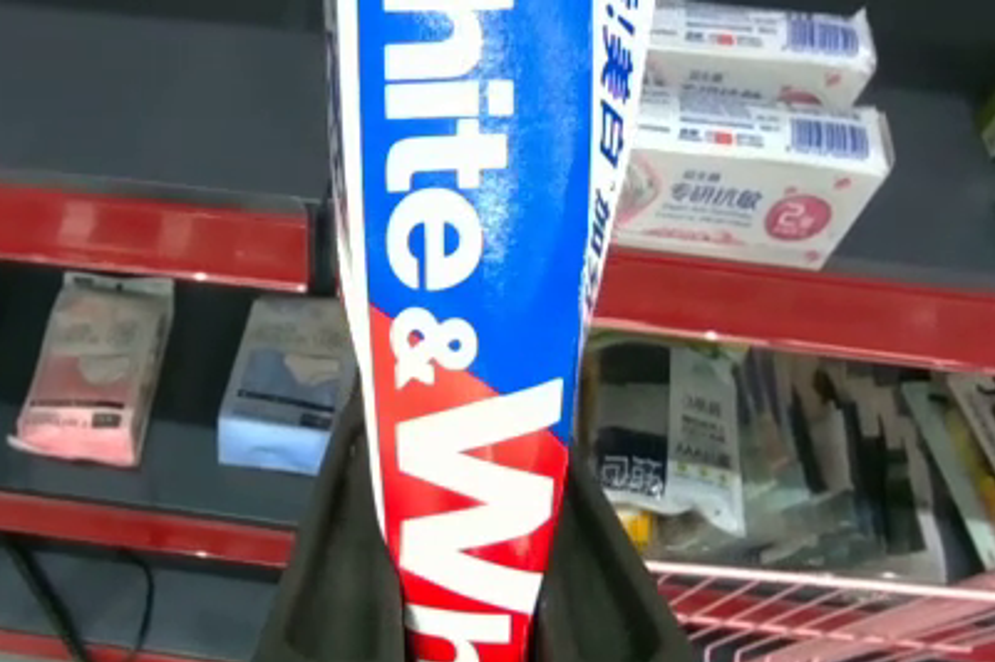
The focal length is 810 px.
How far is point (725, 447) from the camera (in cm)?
67.1
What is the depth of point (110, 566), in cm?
110.8
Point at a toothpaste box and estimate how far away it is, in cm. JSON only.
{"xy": [758, 174], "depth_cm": 32.4}
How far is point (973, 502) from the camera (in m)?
0.725
